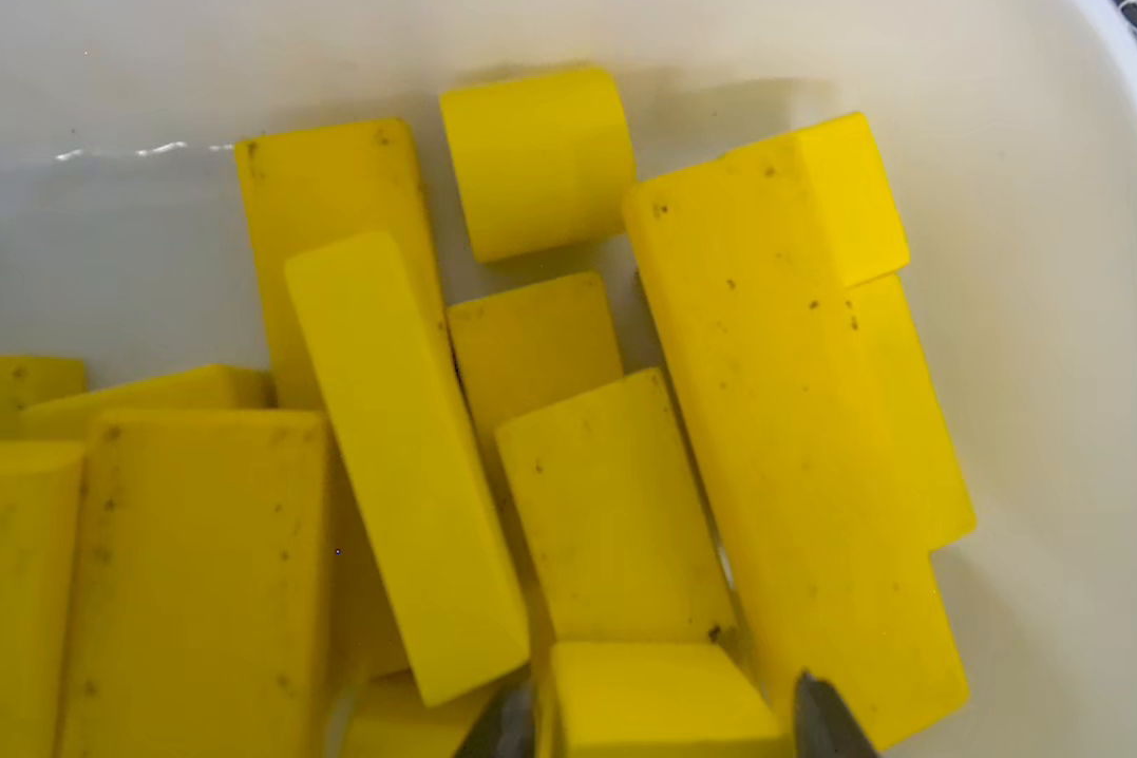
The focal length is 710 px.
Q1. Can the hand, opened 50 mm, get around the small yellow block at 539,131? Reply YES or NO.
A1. YES

